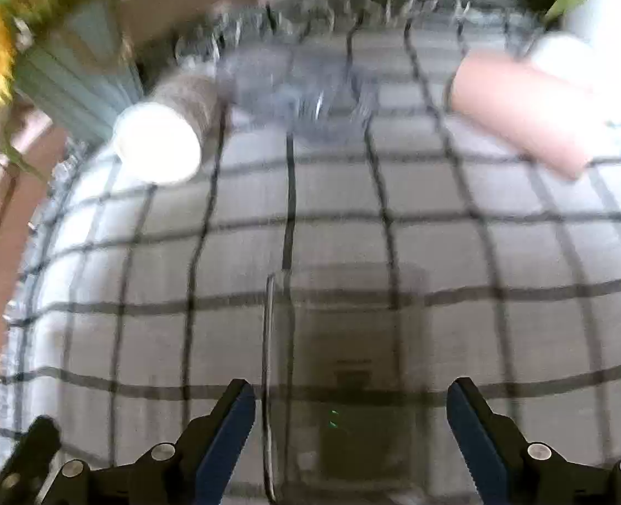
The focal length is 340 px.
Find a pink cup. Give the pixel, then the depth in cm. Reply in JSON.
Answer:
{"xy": [523, 109], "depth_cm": 17.0}

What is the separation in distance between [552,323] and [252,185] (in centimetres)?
20.7

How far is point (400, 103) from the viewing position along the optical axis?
24.9cm

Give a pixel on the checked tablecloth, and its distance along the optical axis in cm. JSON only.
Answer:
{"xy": [567, 275], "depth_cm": 15.6}

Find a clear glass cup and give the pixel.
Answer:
[346,385]

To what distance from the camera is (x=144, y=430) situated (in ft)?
0.533

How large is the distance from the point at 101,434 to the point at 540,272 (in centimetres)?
28.9

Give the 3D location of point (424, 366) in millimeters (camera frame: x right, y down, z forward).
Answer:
(55, 55, 152)

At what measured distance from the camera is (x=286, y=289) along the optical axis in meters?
0.187

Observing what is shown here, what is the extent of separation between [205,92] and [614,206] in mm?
325

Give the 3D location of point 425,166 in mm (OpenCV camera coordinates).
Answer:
(75, -59, 212)

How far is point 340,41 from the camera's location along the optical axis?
31.7cm

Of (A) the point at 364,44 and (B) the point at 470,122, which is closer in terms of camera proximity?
(B) the point at 470,122

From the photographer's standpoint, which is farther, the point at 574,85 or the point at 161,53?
the point at 161,53

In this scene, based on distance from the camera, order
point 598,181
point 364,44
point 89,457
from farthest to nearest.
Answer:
point 364,44
point 598,181
point 89,457

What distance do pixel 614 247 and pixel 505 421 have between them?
0.574 ft

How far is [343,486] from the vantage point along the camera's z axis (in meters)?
0.131

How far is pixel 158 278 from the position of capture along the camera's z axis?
0.210 metres

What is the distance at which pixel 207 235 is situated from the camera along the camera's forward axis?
0.715 ft

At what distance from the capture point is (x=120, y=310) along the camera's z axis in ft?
0.672
